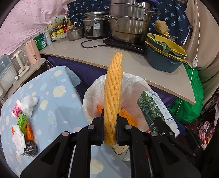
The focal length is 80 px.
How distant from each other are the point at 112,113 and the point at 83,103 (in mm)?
179

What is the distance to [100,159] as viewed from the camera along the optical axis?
175 millimetres

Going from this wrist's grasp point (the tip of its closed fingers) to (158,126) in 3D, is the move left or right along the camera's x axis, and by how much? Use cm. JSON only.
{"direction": "right", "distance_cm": 8.4}

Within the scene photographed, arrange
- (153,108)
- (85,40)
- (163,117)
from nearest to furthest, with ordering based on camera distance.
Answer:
1. (163,117)
2. (153,108)
3. (85,40)

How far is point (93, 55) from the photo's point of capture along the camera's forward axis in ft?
1.439

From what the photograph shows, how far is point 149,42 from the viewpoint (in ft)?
1.058

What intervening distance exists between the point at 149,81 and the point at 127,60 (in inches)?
6.47

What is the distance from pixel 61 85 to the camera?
0.339 m

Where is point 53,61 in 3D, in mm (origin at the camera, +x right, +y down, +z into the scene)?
(-572, -276, 685)

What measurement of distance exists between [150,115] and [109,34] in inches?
29.98

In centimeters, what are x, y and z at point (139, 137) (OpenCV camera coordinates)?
(2.6, 4.2, 6.2)

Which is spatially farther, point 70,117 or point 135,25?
point 135,25

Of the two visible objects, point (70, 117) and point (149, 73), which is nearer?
point (70, 117)

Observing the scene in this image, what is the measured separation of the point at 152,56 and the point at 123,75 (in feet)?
0.582

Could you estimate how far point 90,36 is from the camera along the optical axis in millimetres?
609

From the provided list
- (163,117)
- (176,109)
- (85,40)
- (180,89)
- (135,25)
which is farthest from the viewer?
(85,40)

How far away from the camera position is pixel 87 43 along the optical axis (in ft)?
1.874

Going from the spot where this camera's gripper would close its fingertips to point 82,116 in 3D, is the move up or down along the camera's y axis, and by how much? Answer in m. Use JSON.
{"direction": "down", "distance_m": 0.057}

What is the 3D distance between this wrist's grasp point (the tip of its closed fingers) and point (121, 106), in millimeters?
356

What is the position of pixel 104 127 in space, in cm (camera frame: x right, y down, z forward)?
(-0.6, 4.5, 8.9)

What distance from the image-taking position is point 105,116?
96 millimetres

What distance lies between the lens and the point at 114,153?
7.82 inches

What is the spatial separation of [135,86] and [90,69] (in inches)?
13.24

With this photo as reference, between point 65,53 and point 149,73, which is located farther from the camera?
point 65,53

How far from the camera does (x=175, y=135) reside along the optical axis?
83 millimetres

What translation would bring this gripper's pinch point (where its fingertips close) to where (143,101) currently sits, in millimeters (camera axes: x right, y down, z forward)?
(79, -5, 52)

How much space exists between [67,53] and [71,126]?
1.517 feet
